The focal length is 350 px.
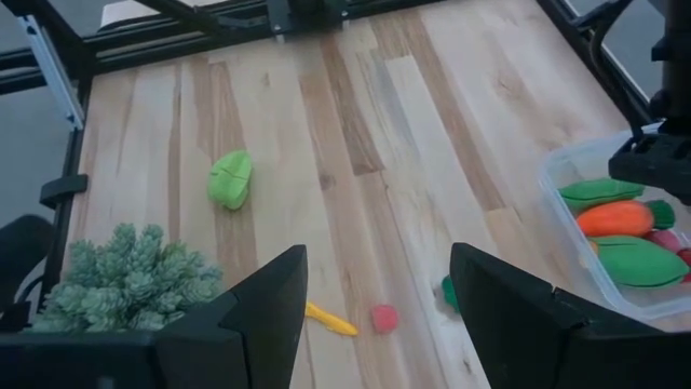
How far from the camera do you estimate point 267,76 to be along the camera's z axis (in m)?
0.528

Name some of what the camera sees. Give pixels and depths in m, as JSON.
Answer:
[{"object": "orange carrot", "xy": [614, 219], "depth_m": 0.352}]

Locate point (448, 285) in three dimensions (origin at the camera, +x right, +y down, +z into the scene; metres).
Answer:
(0.100, 0.088, 0.346)

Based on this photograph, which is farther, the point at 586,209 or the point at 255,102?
the point at 255,102

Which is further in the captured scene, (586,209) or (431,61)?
(431,61)

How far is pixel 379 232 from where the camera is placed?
15.89 inches

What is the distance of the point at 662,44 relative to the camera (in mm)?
248

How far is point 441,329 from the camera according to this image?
35.3cm

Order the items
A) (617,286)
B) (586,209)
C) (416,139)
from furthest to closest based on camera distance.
(416,139), (586,209), (617,286)

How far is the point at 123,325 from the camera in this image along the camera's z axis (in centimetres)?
25.3

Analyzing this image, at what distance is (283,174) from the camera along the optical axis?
1.469 feet

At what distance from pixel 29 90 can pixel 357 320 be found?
62.4cm

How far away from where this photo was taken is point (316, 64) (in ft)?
1.748

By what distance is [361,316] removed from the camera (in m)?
0.364

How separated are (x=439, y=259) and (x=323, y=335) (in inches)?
5.81

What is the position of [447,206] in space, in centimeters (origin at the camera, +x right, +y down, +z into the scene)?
(11.8, 1.2, 41.2)

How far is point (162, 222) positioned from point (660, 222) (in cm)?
55.0

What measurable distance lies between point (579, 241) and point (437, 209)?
5.67 inches
